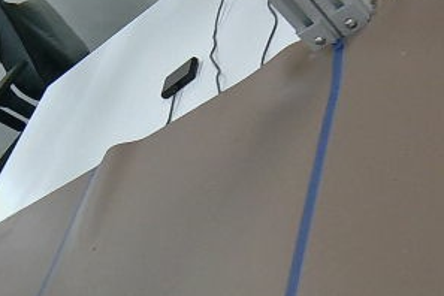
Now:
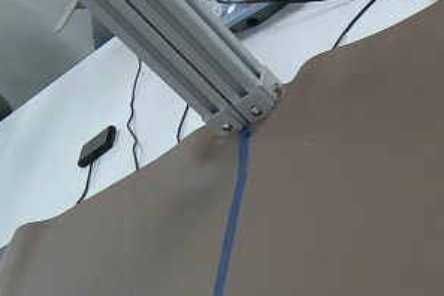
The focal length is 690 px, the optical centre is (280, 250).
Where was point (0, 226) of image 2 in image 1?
[84, 156]
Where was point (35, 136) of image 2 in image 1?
[117, 71]
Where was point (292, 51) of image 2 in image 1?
out of view
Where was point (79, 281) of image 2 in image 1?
[171, 194]
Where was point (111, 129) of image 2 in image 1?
[194, 60]
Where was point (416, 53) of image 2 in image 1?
out of view
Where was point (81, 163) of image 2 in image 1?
[164, 94]
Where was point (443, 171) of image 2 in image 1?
out of view
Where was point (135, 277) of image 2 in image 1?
[226, 187]
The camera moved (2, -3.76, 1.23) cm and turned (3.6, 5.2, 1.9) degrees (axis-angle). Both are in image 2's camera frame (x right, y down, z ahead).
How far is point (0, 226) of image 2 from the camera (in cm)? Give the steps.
In image 1: (84, 156)
Lens distortion: small
Corrected for the turn = (84, 156) rotated by (-3.6, -5.2, -1.9) degrees = (13, 205)
Disparity in y = 205 - 226 = -21 px
Pixels from centre = 205 - 250 = -45 px
Depth = (focal length * move down - pixels from centre * move ahead) / disparity = (690 * (-3.76) - (-45) * 1.23) / (-21) = (-2594.4 - (-55.35)) / (-21) = -2539.05 / (-21) = 120.9 cm
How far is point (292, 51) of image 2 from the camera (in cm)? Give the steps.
In image 1: out of view, so can't triangulate
Depth ~ 85.4 cm
